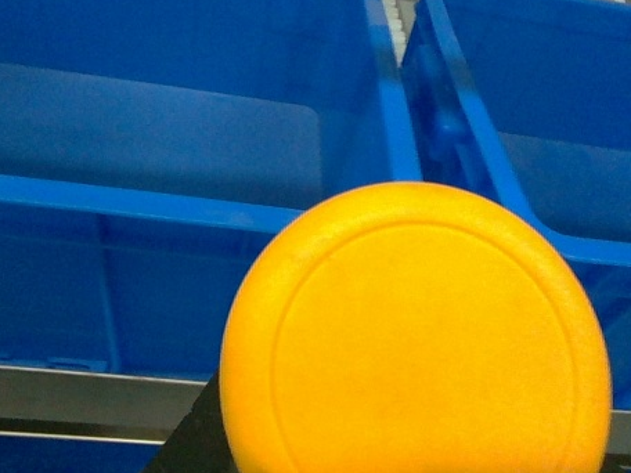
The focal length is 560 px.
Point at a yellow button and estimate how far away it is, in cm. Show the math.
Location: (415, 353)
Edges: (222, 346), (605, 346)
Apparent size = 605 - 222 = 383 px
Actual size ~ 4.4 cm
Distance from the camera = focal length * actual size / apparent size = 560 * 4.4 / 383 = 6.4 cm
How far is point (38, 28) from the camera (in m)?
0.513
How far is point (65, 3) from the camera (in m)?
0.496
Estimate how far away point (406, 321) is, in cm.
6.2
